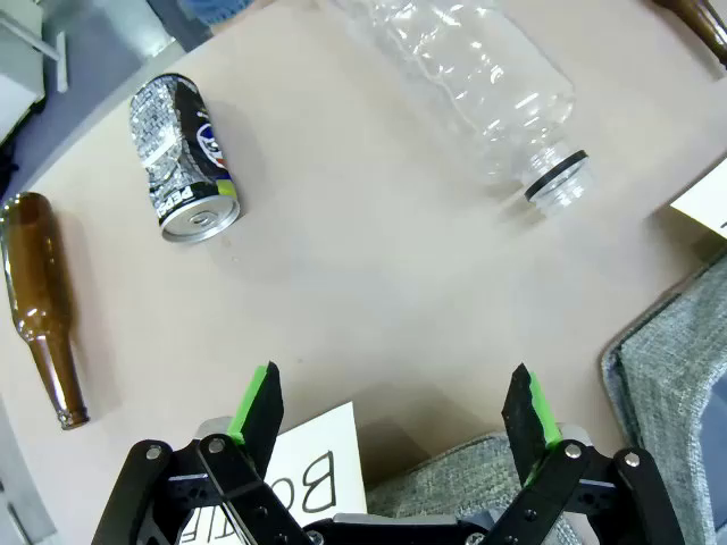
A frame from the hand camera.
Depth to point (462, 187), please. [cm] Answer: Around 24.3 centimetres
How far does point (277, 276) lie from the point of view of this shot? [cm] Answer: Around 23.9 centimetres
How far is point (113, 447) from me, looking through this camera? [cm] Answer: Around 23.9 centimetres
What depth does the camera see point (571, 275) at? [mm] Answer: Around 224 millimetres
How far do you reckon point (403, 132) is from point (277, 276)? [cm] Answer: Around 12.0 centimetres
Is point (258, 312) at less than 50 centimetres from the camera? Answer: Yes
